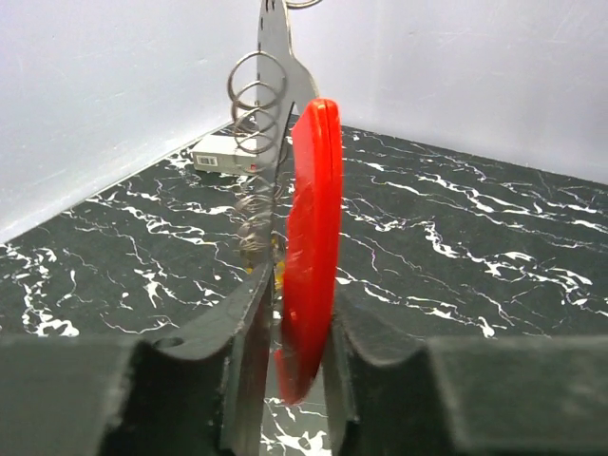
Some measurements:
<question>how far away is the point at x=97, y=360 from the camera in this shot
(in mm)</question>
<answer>Maybe 33 millimetres.</answer>
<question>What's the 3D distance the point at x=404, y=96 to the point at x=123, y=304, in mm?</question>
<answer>approx 545 millimetres</answer>
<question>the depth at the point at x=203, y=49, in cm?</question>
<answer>I'd say 63.4 centimetres.</answer>
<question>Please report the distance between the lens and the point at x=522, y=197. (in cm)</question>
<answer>About 47.8 centimetres from the camera.</answer>
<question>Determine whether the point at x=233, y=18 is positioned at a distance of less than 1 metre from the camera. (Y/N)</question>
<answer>Y</answer>
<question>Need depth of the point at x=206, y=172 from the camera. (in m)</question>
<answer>The depth is 0.554 metres.</answer>
